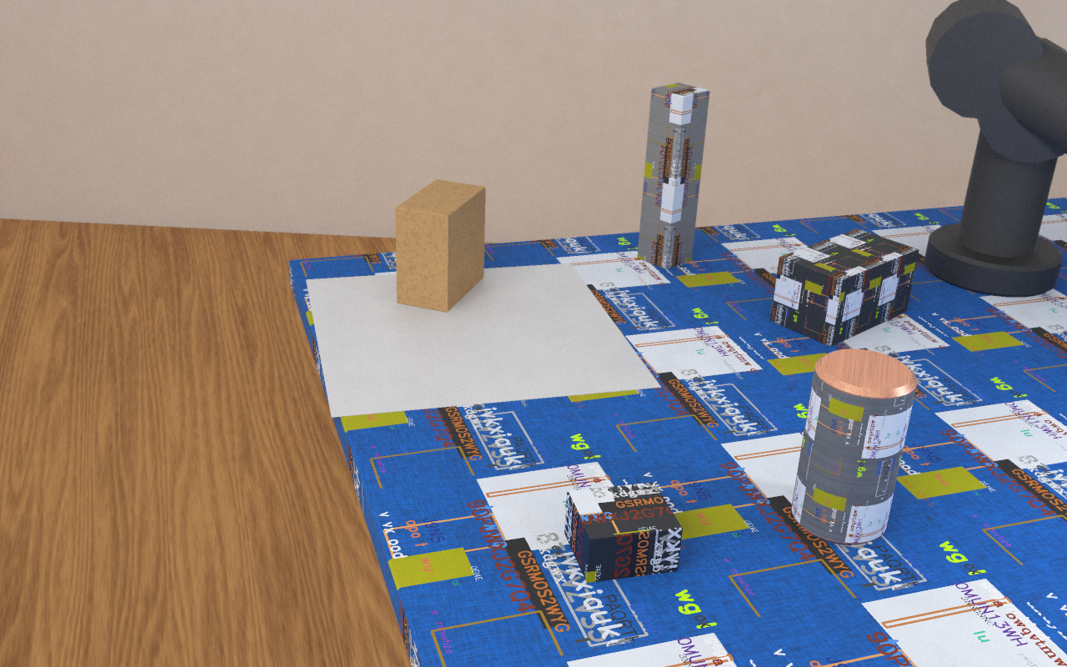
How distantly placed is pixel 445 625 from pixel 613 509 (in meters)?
0.135

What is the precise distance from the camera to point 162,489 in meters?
2.220

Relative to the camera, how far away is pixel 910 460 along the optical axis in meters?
0.875

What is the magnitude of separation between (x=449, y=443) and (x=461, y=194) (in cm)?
31.7

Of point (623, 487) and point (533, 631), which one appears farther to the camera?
point (623, 487)

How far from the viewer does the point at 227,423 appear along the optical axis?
245.8cm

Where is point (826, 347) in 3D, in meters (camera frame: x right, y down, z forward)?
(0.274, 0.013, 1.051)

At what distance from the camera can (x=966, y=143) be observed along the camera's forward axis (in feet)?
10.840

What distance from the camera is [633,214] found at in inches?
135.31

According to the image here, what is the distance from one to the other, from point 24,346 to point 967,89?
7.735 ft

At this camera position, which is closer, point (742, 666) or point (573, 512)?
point (742, 666)

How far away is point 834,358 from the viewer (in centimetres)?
75.7

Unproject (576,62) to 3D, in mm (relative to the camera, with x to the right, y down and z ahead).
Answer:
(124, -782, 3242)

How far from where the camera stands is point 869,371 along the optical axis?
741 millimetres

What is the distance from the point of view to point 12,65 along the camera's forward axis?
3.305 meters

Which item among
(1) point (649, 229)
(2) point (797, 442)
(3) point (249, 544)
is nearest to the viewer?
(2) point (797, 442)

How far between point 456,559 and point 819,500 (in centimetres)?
24.9
